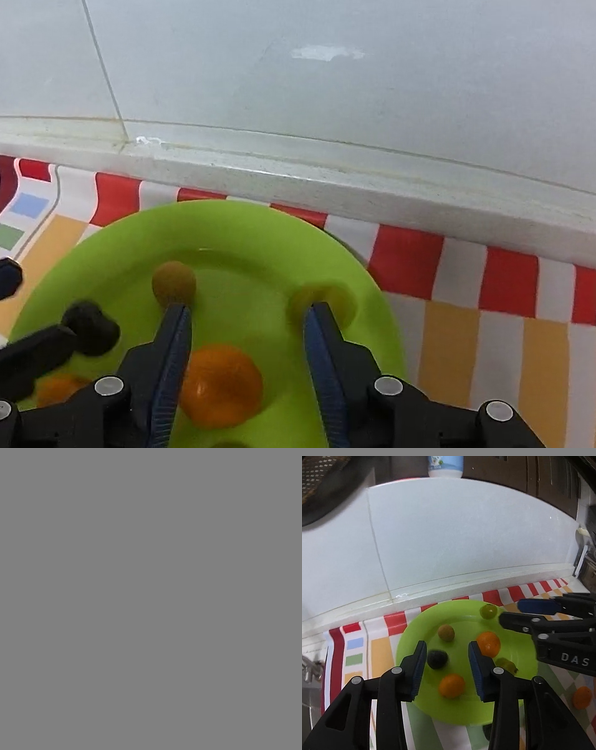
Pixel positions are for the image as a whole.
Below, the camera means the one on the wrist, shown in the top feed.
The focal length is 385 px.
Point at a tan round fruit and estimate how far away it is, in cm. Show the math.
Location: (174, 279)
Edge pixels: (151, 287), (196, 281)
Span in the image = √((196 − 151)² + (287 − 281)²) = 45 px
Physical span ≈ 2.6 cm
Depth = focal length × physical span ÷ span in the image = 385 × 2.6 ÷ 45 = 22.2 cm
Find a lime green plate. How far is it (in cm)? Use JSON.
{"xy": [93, 268], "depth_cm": 22.8}
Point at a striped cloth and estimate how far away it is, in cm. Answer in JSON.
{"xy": [554, 343], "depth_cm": 17.1}
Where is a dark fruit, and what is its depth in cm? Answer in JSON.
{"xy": [91, 328], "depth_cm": 18.6}
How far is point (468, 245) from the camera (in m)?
0.213
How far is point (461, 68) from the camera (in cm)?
15.9
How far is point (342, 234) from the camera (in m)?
0.233
